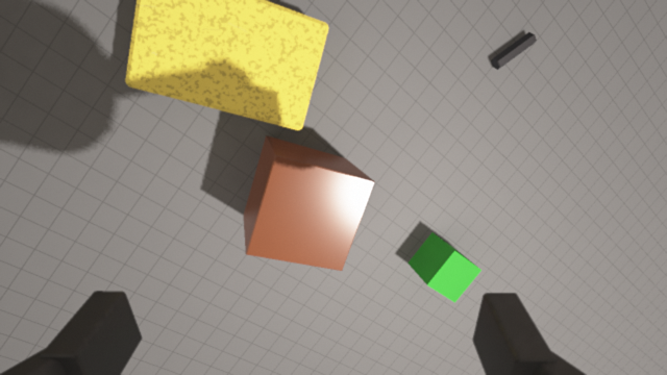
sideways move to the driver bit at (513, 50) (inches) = right: 4.9
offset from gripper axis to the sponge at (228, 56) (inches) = left: 1.8, up: 2.5
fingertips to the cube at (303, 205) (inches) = 3.1
